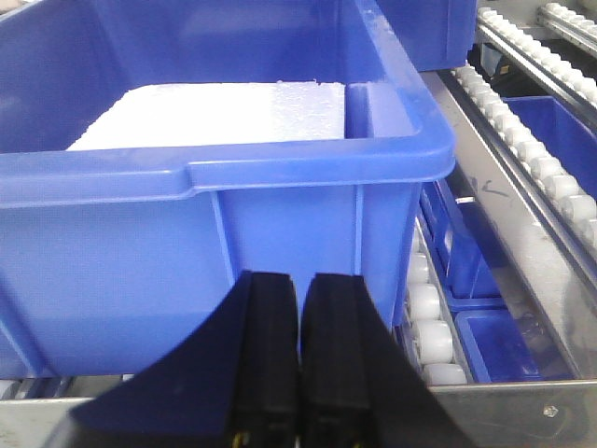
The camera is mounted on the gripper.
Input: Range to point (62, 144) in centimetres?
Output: 46.5 centimetres
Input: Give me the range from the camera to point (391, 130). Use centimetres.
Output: 25.5 centimetres
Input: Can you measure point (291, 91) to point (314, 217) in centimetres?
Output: 28.4 centimetres
